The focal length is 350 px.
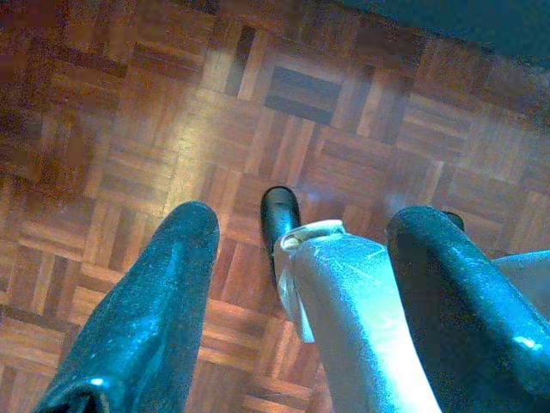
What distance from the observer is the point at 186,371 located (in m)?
0.068

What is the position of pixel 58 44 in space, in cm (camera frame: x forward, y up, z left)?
(61.4, 29.1, 39.1)

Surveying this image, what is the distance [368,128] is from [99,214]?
53.0 cm

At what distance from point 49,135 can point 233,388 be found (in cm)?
60.3

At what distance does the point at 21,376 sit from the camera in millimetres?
695

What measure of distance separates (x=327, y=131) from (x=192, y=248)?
1.951ft

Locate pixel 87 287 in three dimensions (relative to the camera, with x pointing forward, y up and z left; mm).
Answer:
(671, -157, 369)

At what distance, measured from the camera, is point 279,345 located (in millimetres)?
687

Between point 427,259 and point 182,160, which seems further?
point 182,160

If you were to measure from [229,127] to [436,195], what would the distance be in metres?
0.413

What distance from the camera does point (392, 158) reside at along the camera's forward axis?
2.132ft

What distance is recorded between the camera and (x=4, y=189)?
646mm

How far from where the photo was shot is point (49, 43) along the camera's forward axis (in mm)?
614

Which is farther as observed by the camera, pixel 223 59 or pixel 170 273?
pixel 223 59

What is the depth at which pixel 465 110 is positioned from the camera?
639mm

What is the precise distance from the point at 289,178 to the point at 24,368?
0.652 m

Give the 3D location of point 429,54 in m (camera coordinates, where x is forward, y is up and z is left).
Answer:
(0.623, 0.276, -0.276)

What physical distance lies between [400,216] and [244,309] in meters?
0.620

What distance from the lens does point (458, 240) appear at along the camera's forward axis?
76 millimetres

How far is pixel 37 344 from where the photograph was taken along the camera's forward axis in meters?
0.685
